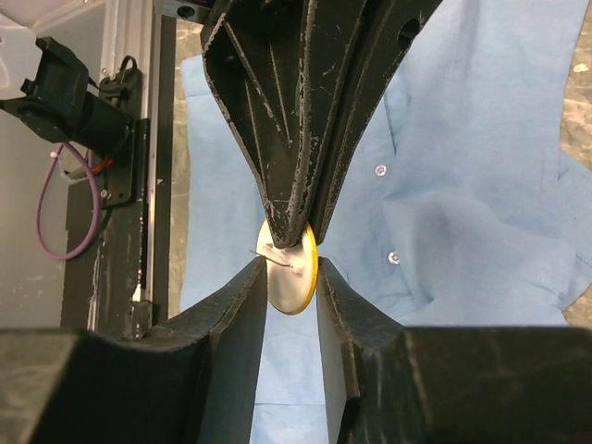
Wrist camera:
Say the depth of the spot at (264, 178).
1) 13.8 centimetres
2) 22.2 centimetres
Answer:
1) 13.8 centimetres
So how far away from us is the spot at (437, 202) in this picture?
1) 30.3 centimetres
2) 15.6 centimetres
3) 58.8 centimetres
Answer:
1) 30.3 centimetres
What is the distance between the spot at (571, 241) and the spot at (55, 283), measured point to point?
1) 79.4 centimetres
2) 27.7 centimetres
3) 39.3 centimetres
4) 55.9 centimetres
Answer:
4) 55.9 centimetres
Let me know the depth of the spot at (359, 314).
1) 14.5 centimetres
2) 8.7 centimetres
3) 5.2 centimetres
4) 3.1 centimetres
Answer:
2) 8.7 centimetres
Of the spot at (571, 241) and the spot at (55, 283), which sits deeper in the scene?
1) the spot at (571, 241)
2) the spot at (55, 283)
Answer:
2) the spot at (55, 283)
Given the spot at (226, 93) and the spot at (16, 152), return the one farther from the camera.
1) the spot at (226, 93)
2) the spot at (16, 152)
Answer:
2) the spot at (16, 152)
